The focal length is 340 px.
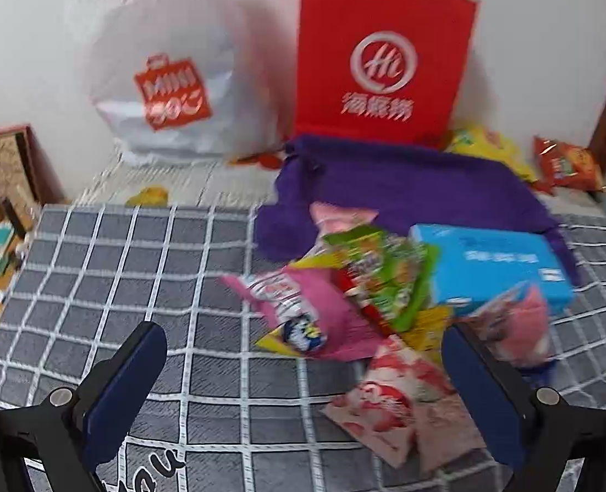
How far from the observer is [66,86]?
46.9cm

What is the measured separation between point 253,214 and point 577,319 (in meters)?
0.381

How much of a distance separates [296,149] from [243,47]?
0.497 feet

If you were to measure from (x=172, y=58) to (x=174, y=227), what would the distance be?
0.662 ft

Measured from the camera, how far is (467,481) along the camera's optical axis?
0.547ft

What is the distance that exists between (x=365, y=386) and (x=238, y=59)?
1.207ft

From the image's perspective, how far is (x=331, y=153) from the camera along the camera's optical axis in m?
0.463

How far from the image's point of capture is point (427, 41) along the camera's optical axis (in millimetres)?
357

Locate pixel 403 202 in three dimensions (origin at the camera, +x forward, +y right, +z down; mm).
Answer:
(408, 126, -54)

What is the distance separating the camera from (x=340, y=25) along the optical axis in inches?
13.94

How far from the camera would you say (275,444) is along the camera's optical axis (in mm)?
190

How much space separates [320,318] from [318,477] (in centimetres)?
10.4

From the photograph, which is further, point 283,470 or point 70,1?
point 70,1

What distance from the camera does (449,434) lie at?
17.6 centimetres

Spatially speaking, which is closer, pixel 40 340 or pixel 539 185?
pixel 40 340

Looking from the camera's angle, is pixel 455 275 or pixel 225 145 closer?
pixel 455 275

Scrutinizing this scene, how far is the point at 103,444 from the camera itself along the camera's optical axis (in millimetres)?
61

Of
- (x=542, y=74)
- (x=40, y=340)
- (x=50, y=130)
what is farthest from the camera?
(x=50, y=130)

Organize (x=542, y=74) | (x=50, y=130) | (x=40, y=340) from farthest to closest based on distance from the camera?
1. (x=50, y=130)
2. (x=542, y=74)
3. (x=40, y=340)

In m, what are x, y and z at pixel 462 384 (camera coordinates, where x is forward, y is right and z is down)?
(0.089, 0.048, 0.043)

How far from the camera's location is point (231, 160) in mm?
459

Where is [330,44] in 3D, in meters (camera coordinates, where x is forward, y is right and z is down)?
(0.374, 0.035, -0.254)

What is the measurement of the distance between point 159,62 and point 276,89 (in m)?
0.214
